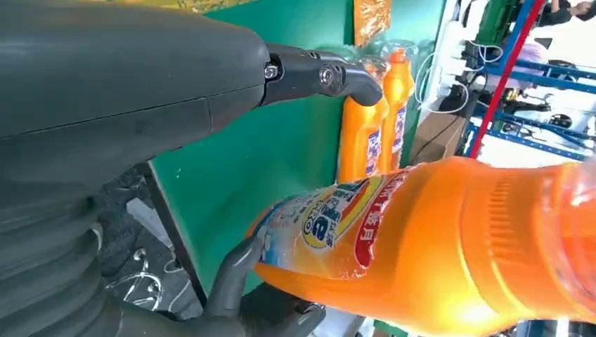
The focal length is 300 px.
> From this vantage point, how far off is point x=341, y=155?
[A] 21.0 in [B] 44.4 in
A
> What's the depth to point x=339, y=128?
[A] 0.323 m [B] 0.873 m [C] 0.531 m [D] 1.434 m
C
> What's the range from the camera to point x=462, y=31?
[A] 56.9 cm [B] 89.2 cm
B
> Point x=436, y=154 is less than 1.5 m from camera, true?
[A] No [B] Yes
B
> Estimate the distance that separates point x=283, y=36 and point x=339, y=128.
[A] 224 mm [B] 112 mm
A
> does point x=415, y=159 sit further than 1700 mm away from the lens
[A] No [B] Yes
A
